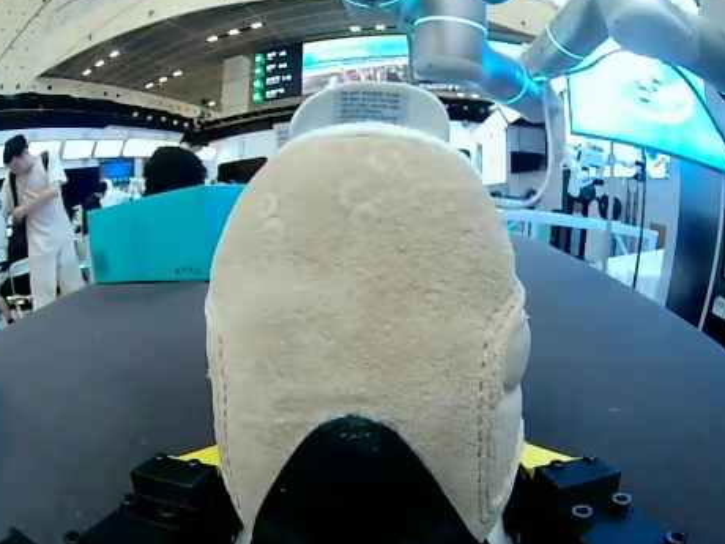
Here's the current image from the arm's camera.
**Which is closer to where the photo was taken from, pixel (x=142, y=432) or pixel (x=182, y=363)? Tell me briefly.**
It looks like pixel (x=142, y=432) is nearer.

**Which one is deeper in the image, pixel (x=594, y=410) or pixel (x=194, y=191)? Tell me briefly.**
Pixel (x=194, y=191) is more distant.

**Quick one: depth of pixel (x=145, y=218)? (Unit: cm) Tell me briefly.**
It's 44.2 centimeters away.

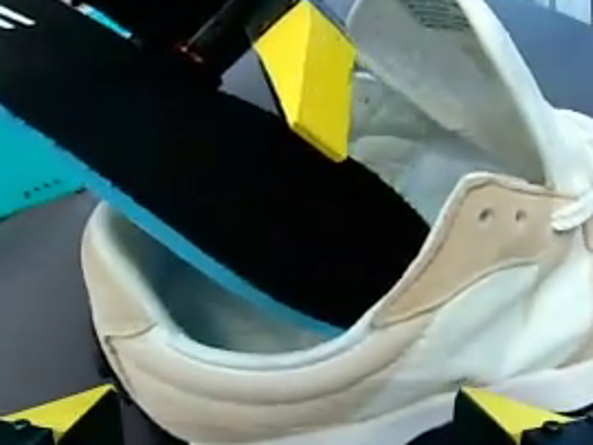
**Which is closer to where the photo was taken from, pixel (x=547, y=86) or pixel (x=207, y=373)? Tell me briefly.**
It looks like pixel (x=207, y=373) is nearer.

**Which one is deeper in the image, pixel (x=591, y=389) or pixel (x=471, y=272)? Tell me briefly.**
Pixel (x=591, y=389) is more distant.

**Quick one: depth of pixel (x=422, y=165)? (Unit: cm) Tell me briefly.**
It's 17.9 centimeters away.

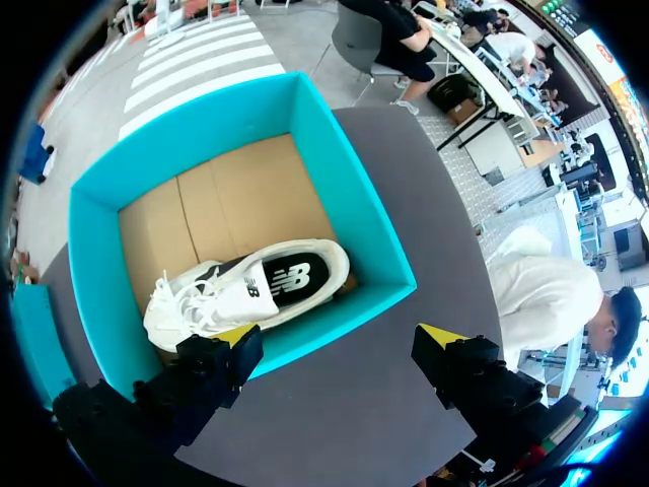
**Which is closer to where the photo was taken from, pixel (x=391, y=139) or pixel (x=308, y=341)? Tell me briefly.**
It looks like pixel (x=308, y=341) is nearer.

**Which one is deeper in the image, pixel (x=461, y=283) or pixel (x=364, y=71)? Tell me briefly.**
Pixel (x=364, y=71) is more distant.

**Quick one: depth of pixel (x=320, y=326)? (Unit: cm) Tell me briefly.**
It's 19.9 centimeters away.

